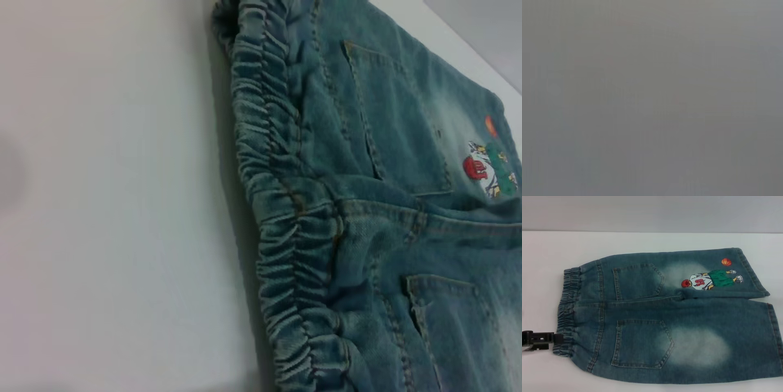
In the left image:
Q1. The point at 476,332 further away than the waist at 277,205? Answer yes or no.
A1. Yes

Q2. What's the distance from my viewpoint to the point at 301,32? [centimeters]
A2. 32.1 cm

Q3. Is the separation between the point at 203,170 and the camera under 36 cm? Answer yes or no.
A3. Yes

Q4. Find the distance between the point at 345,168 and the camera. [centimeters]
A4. 30.0 cm

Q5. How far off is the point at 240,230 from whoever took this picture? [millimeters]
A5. 246 mm

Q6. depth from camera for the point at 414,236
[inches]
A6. 12.1 in

